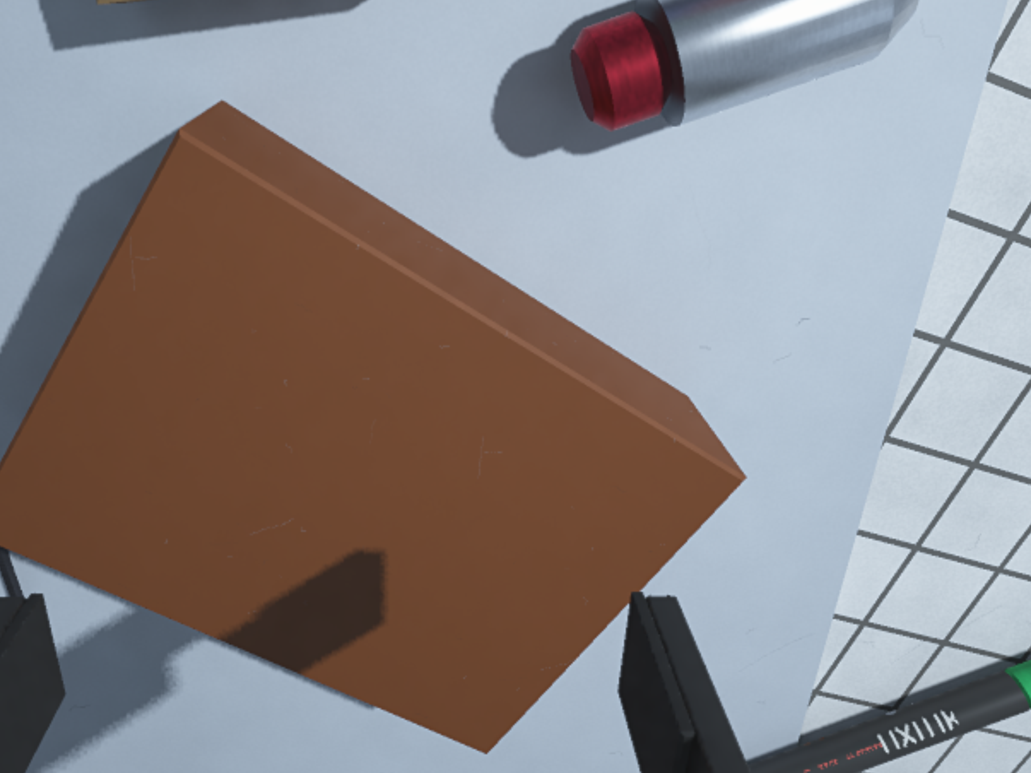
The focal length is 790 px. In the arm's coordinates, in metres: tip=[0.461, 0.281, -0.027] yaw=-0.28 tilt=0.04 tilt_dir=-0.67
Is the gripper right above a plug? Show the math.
Plug: at (749, 26)
Spot straight below the gripper: (356, 461)
Offset right in the image ~ 0.064 m
Offset up in the image ~ 0.074 m
Image right, in the arm's axes = (cos(yaw), sin(yaw)) = (cos(-0.28), sin(-0.28)) = (0.961, -0.276)
Image up, in the arm's axes = (-sin(yaw), cos(yaw)) = (0.276, 0.961)
Move = offset right * image right + offset up * image up = 0.064 * (0.961, -0.276) + 0.074 * (0.276, 0.961) = (0.082, 0.053) m
Target = tip + move = (0.461, 0.281) + (0.082, 0.053) = (0.543, 0.334) m
Length of the move = sqrt(0.082**2 + 0.053**2) = 0.098 m
Lined up (within 0.02 m)? 0.098 >= 0.02, so no
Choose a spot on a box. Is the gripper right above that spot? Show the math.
Box: at (347, 443)
Spot straight below the gripper: (356, 461)
Offset right in the image ~ -0.001 m
Offset up in the image ~ 0.004 m
Image right, in the arm's axes = (cos(yaw), sin(yaw)) = (cos(-0.28), sin(-0.28)) = (0.961, -0.276)
Image up, in the arm's axes = (-sin(yaw), cos(yaw)) = (0.276, 0.961)
Move = offset right * image right + offset up * image up = -0.001 * (0.961, -0.276) + 0.004 * (0.276, 0.961) = (0.000, 0.004) m
Target = tip + move = (0.461, 0.281) + (0.000, 0.004) = (0.461, 0.285) m
Length of the move = sqrt(0.000**2 + 0.004**2) = 0.004 m
Lined up (within 0.02 m)? 0.004 < 0.02, so yes
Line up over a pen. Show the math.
Pen: at (910, 729)
Spot straight below the gripper: (356, 461)
Offset right in the image ~ 0.148 m
Offset up in the image ~ -0.107 m
Image right, in the arm's axes = (cos(yaw), sin(yaw)) = (cos(-0.28), sin(-0.28)) = (0.961, -0.276)
Image up, in the arm's axes = (-sin(yaw), cos(yaw)) = (0.276, 0.961)
Move = offset right * image right + offset up * image up = 0.148 * (0.961, -0.276) + (-0.107) * (0.276, 0.961) = (0.113, -0.144) m
Target = tip + move = (0.461, 0.281) + (0.113, -0.144) = (0.574, 0.137) m
Length of the move = sqrt(0.113**2 + (-0.144)**2) = 0.183 m
Lined up to begin with (within 0.02 m)? 0.183 >= 0.02, so no
